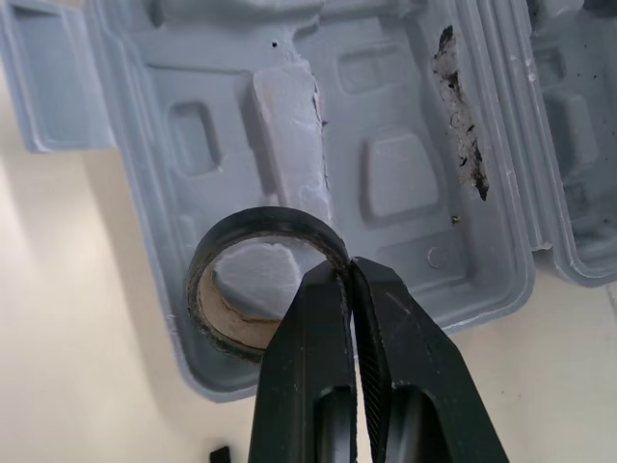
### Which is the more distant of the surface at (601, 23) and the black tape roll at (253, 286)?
The surface at (601, 23) is more distant.

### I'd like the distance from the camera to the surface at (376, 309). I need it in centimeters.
Depth: 7 cm.

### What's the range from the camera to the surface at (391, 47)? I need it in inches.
Looks like 5 in.

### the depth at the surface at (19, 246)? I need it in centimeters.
Roughly 12 cm.

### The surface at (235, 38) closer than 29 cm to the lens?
Yes.

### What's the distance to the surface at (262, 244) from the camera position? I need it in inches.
Close to 4 in.

